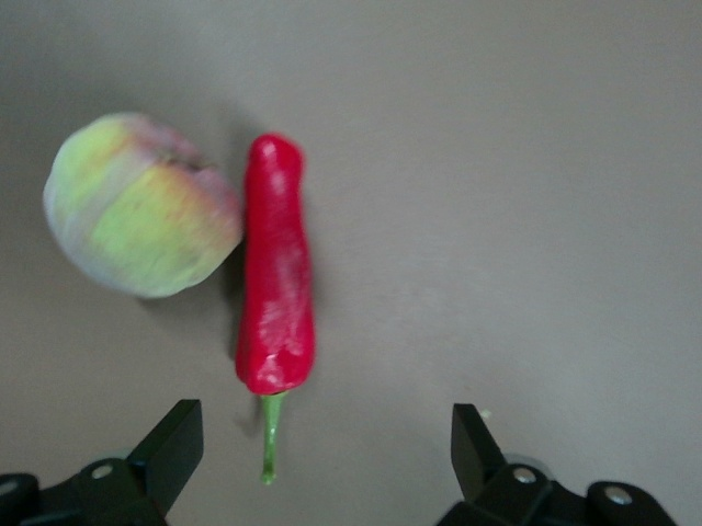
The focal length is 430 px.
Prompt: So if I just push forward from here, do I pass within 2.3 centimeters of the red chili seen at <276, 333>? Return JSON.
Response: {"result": false}

